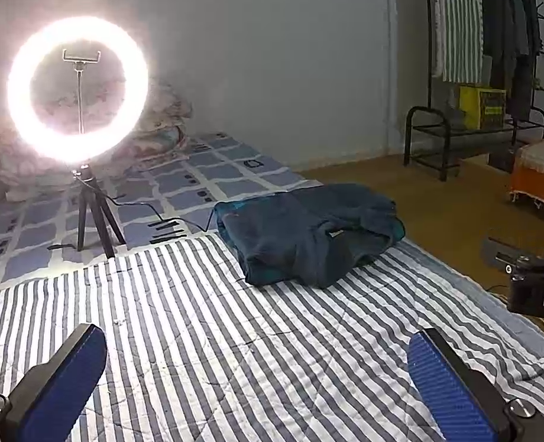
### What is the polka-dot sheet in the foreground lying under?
The sheet in the foreground is striped rather than polka-dot, and a dark bundle of cloth lies on it.

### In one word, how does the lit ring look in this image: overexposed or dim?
Overexposed

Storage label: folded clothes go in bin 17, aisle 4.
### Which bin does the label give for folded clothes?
The label says folded clothes go in bin 17.

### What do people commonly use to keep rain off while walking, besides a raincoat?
An umbrella

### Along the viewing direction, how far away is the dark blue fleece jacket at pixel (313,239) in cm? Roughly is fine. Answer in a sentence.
Relative to the camera, the dark blue fleece jacket at pixel (313,239) sits at a depth of 59 cm.

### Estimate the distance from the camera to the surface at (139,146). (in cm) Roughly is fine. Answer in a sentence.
Along the camera's viewing axis, the surface at (139,146) is 115 cm out.

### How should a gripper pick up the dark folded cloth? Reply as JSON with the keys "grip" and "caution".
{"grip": "pinch a thick folded part and lift slowly", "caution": "avoid catching the sheet underneath"}

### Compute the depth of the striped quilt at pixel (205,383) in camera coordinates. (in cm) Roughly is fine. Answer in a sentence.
The photo places the striped quilt at pixel (205,383) at a depth of 40 cm.

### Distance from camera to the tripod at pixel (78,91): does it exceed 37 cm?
Yes

